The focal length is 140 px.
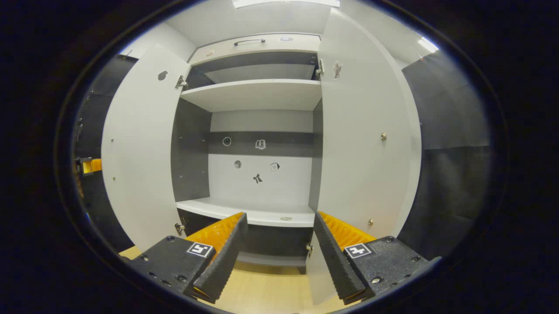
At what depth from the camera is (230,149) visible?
61.4cm

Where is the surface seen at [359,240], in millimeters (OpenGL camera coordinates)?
(61, -70, -78)

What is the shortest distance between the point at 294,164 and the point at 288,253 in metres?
0.457

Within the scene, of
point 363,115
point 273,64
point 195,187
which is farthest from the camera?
point 195,187

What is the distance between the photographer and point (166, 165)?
1.147ft

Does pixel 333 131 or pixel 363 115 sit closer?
pixel 363 115

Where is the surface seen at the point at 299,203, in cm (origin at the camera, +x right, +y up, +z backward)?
(8.8, -22.4, -61.1)

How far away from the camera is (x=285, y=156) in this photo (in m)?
0.602

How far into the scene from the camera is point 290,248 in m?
0.497

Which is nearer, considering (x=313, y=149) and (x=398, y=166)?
(x=398, y=166)

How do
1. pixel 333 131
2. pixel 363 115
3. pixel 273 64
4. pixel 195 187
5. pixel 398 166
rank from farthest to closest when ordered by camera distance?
pixel 195 187
pixel 273 64
pixel 333 131
pixel 363 115
pixel 398 166

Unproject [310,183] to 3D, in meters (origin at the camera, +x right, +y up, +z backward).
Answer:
(0.134, -0.116, -0.604)

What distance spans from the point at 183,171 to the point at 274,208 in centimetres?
40.0

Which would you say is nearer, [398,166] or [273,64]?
[398,166]

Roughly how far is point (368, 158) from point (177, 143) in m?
0.544

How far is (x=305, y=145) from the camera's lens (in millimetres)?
591

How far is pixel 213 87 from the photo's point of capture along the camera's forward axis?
1.102ft

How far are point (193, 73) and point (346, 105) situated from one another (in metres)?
0.564

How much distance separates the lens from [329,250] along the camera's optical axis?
0.268 feet

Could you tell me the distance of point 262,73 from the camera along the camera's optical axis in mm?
476

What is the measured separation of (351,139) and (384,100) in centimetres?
9.3

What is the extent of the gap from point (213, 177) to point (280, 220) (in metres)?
0.422

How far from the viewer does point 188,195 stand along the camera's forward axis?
0.461 m
